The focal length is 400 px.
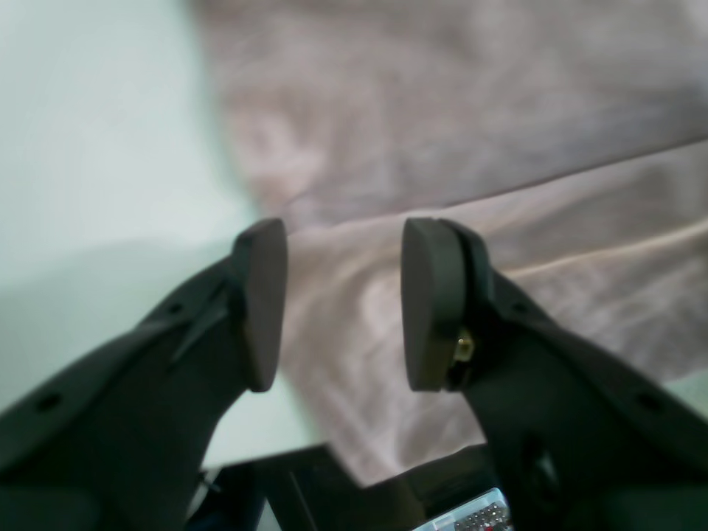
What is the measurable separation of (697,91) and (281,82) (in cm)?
14.1

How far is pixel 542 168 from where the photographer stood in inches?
5.91

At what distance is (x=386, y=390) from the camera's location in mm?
183

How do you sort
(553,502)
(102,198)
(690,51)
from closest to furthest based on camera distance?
1. (553,502)
2. (690,51)
3. (102,198)

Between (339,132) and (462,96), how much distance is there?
0.148ft

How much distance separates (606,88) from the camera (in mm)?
138

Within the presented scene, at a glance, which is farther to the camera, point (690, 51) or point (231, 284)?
point (690, 51)

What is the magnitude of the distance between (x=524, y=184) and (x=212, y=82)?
121mm

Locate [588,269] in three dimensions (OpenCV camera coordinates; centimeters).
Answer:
(9.2, 0.2, 15.7)

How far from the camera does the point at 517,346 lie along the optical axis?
77mm

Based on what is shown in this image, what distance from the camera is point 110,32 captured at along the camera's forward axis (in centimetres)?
14.1

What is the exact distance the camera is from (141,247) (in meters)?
0.17

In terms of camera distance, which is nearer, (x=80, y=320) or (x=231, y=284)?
(x=231, y=284)

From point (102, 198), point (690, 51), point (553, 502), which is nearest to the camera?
point (553, 502)

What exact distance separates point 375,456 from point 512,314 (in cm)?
14.4

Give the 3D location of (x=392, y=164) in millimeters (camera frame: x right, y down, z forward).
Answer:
(15, -38, 151)

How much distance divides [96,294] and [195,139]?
89 mm

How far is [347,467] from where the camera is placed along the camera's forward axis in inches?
7.79

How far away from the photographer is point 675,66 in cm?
13.0

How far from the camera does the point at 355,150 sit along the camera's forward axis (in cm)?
14.9

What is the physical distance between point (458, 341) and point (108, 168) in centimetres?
15.1

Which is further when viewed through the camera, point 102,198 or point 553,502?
point 102,198

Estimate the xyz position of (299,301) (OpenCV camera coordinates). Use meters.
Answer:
(-0.023, 0.015, 0.170)
